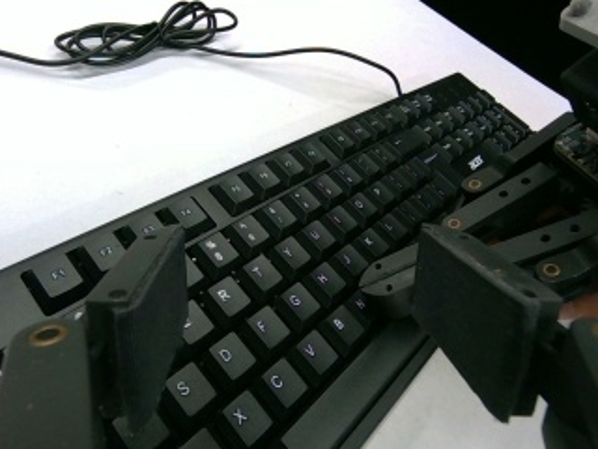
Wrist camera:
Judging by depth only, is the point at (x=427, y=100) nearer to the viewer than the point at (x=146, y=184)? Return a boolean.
False
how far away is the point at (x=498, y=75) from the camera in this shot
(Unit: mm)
465 millimetres.
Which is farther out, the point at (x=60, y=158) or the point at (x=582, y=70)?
The point at (x=60, y=158).
